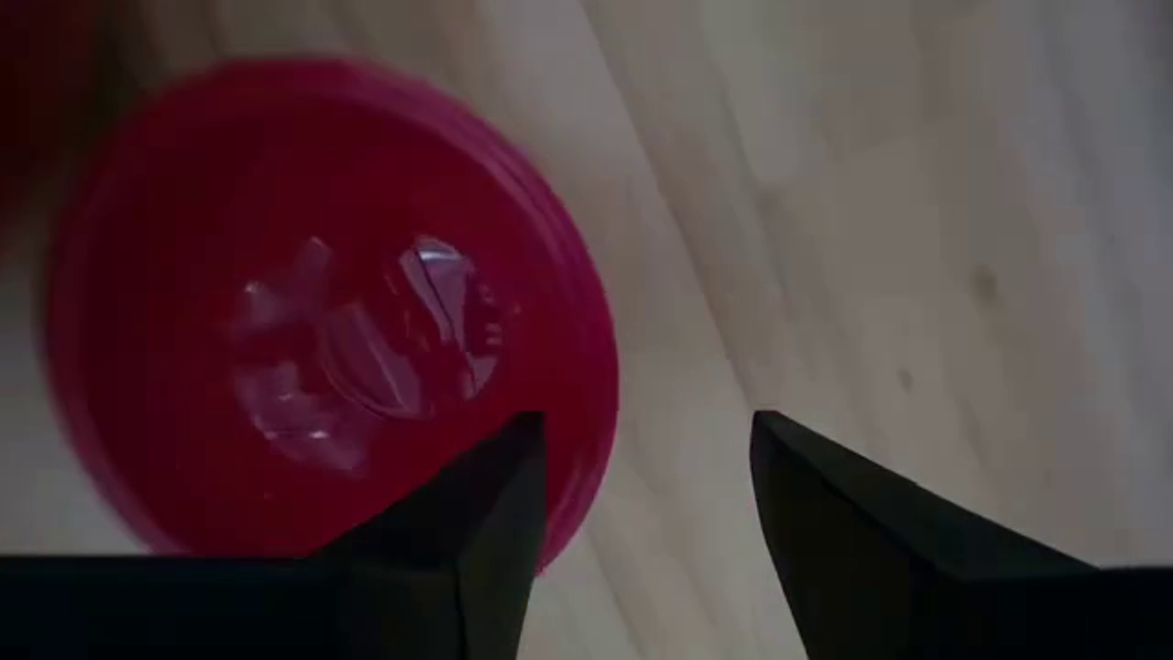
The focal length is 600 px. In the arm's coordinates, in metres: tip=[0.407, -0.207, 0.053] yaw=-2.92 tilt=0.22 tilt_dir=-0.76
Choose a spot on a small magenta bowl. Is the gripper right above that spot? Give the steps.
Small magenta bowl: at (332, 303)
Where the gripper would land: (651, 364)
Error right in the image ≈ -0.082 m
Error up in the image ≈ 0.018 m
Image right, in the arm's axes = (cos(yaw), sin(yaw)) = (cos(-2.92), sin(-2.92)) = (-0.976, -0.220)
Image up, in the arm's axes = (-sin(yaw), cos(yaw)) = (0.220, -0.976)
Move = error right × image right + error up × image up = -0.082 × (-0.976, -0.220) + 0.018 × (0.220, -0.976) = (0.084, 0.000) m
Goal = tip + move = (0.407, -0.207) + (0.084, 0.000) = (0.491, -0.207) m
Distance to move = √(0.084² + 0.000²) = 0.084 m
Lined up (within 0.02 m)? 0.084 ≥ 0.02, so no
